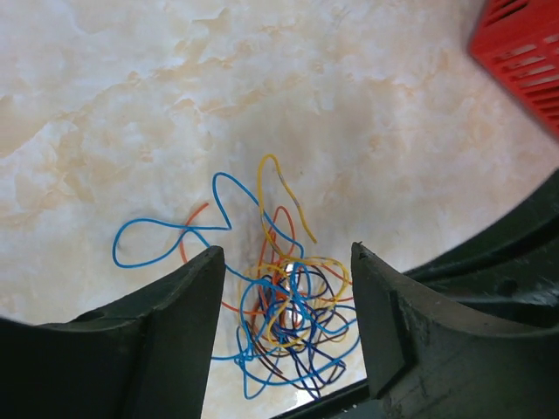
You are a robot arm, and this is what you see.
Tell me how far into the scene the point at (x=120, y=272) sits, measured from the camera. 0.224 metres.
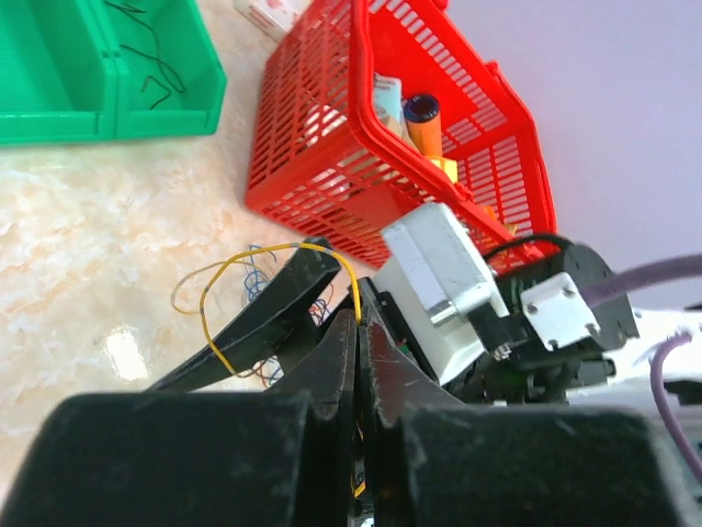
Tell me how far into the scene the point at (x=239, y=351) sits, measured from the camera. 0.219 metres.
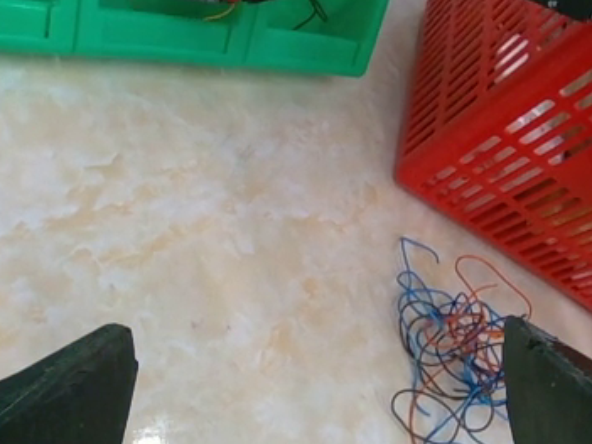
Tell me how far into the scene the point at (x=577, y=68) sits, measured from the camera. 0.398 metres.
